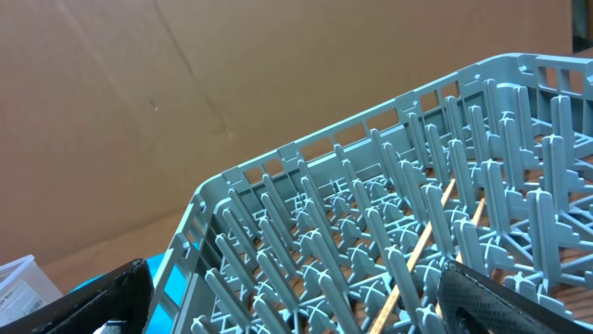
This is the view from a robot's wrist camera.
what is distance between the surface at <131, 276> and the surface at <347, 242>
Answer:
The surface at <347, 242> lies at a distance from the surface at <131, 276> of about 0.306 m.
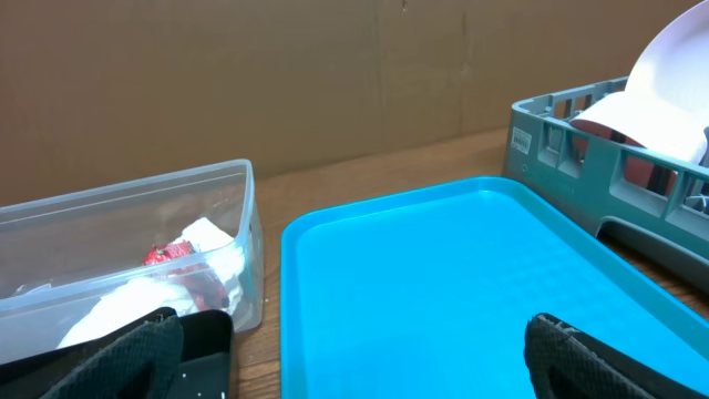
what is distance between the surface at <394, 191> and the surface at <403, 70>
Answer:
The surface at <403, 70> lies at a distance from the surface at <394, 191> of about 0.206 m.
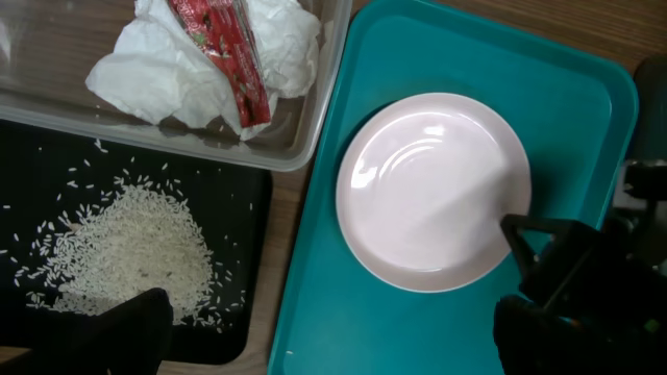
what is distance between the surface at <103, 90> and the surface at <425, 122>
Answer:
The surface at <425, 122> lies at a distance from the surface at <103, 90> of about 0.276 m.
